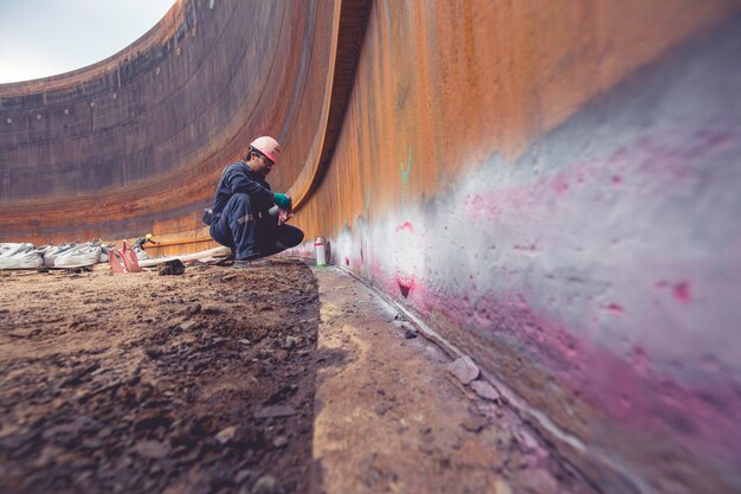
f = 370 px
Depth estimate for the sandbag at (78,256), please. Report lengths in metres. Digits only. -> 3.83
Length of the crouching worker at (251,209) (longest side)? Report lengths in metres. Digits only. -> 0.99
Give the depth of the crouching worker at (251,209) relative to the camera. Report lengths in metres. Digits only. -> 2.90
